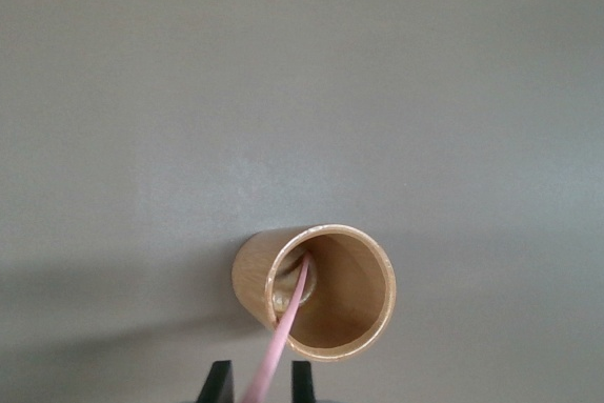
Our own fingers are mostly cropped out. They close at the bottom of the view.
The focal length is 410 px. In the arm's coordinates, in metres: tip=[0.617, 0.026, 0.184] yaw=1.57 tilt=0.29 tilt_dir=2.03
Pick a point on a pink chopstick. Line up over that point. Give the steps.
Pink chopstick: at (269, 371)
Spot straight below the gripper: (262, 383)
Offset right in the image: about 0.002 m
Offset up in the image: about 0.005 m
Image right, in the arm's axes = (cos(yaw), sin(yaw)) = (cos(1.57), sin(1.57)) = (0.001, 1.000)
Image up, in the arm's axes = (-sin(yaw), cos(yaw)) = (-1.000, 0.001)
Move = offset right * image right + offset up * image up = 0.002 * (0.001, 1.000) + 0.005 * (-1.000, 0.001) = (-0.005, 0.002) m
Goal = tip + move = (0.617, 0.026) + (-0.005, 0.002) = (0.612, 0.028) m
Length of the move = sqrt((-0.005)^2 + 0.002^2) = 0.005 m
Already lined up (within 0.02 m)? 0.005 < 0.02, so yes
